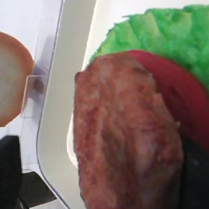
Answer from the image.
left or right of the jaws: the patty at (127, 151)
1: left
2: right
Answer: 2
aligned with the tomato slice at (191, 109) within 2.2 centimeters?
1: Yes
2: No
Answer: 2
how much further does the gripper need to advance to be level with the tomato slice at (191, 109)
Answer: 0.6 centimeters
